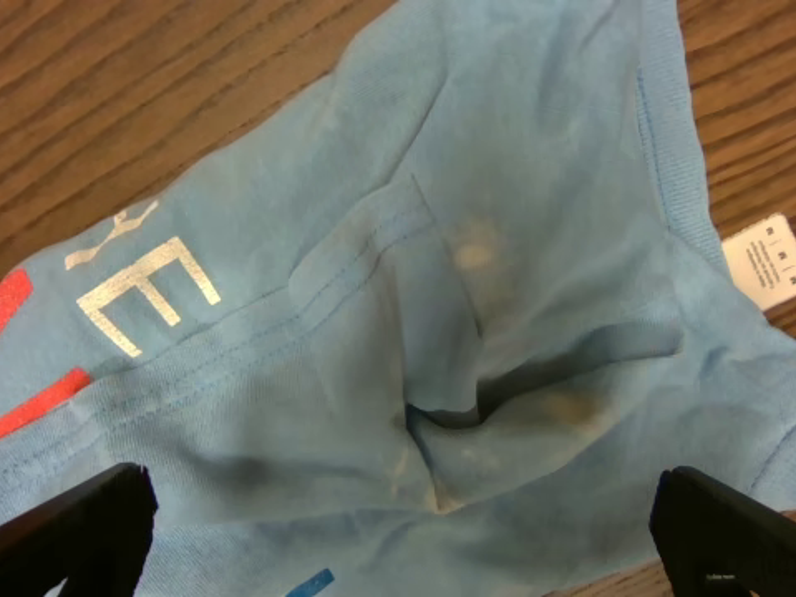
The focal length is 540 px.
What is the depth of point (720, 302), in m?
0.163
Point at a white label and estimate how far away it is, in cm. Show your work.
Pixel: (763, 251)
Opposite edges: (748, 227), (785, 301)
Size in the image = sqrt((785 - 748)^2 + (301 - 227)^2) = 83 px
Actual size ≈ 2.7 cm
Depth = focal length * actual size / size in the image = 540 * 2.7 / 83 = 17.6 cm
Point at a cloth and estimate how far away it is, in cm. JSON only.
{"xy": [410, 332], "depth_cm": 15.6}
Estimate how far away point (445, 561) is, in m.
0.177
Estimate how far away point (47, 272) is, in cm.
14.7
